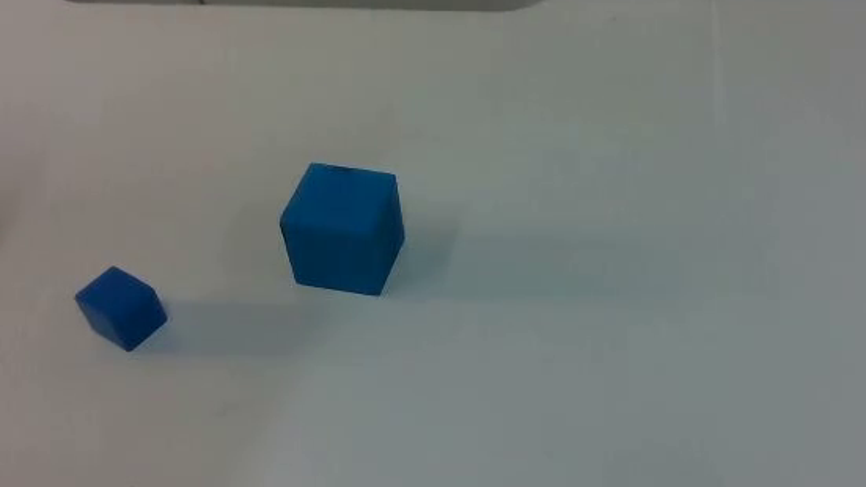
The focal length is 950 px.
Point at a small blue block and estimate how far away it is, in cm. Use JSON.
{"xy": [340, 222], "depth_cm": 50.0}
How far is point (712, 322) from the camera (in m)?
0.513
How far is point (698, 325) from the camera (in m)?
0.512
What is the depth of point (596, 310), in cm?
52.1
